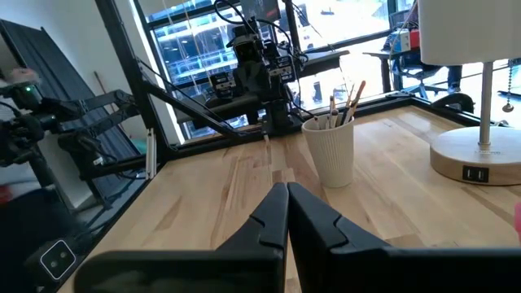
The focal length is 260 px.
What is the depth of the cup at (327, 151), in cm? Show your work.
Physical span ≈ 6.9 cm
Edges: (310, 151), (353, 151)
Apparent span = 353 - 310 = 43 px
Distance from the camera = focal length * physical span / apparent span = 260 * 6.9 / 43 = 41.7 cm
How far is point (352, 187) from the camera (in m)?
0.431
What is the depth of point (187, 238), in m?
0.409
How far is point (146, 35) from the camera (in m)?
3.525
